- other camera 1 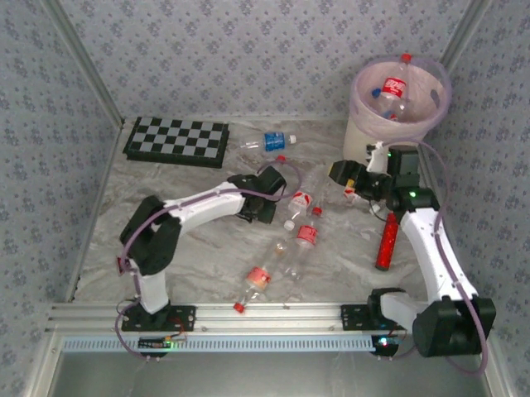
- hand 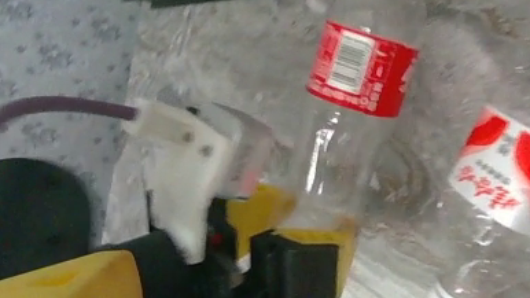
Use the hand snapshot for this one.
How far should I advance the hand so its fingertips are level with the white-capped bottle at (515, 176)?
145mm.

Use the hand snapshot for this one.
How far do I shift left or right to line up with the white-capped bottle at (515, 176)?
83mm to the right.

